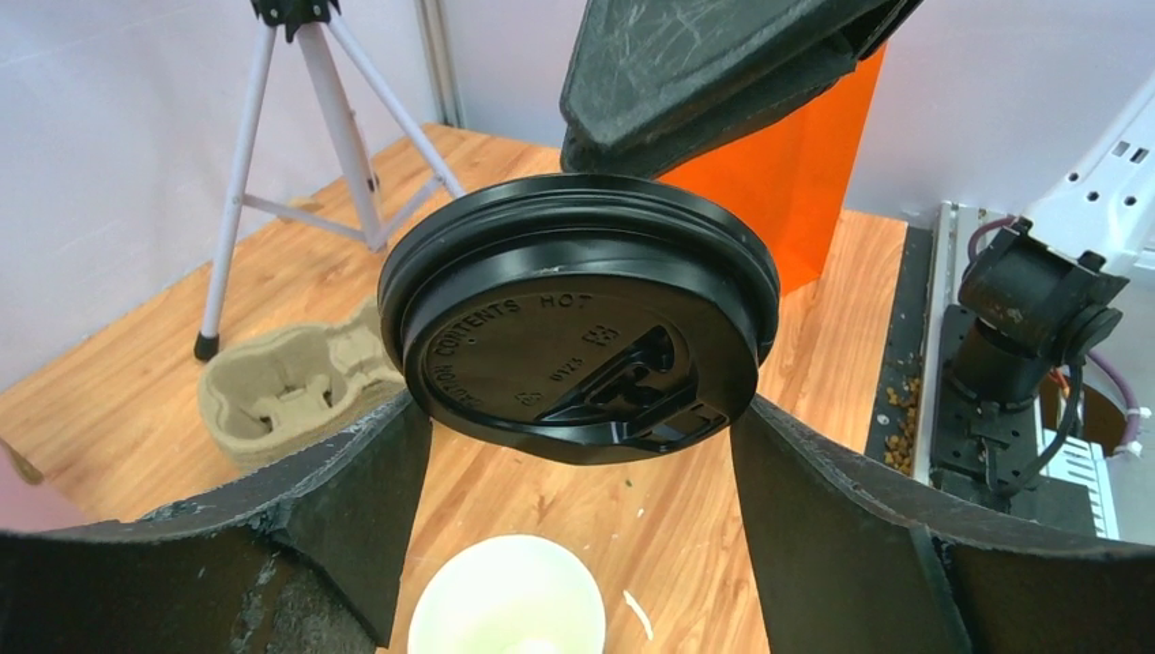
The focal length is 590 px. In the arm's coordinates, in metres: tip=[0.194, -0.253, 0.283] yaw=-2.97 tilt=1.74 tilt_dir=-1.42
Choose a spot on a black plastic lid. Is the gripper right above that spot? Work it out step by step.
Black plastic lid: at (579, 314)
Spot straight below the gripper: (583, 411)
Offset right in the image: about 0.002 m
Offset up in the image: about -0.016 m (measured in the arm's xy plane; from this camera angle, the point appears above the landing spot)
Image right, in the arm's axes = (cos(yaw), sin(yaw)) = (cos(-2.97), sin(-2.97)) = (-0.985, -0.171)
Image up, in the arm's axes = (-sin(yaw), cos(yaw)) = (0.171, -0.985)
Move = offset right * image right + offset up * image up = 0.002 * (-0.985, -0.171) + (-0.016) * (0.171, -0.985) = (-0.005, 0.015) m
Target = tip + move = (0.194, -0.253) + (-0.005, 0.015) = (0.189, -0.238) m
Distance to move = sqrt((-0.005)^2 + 0.015^2) = 0.016 m
Lined up (within 0.02 m)? 0.016 < 0.02, so yes
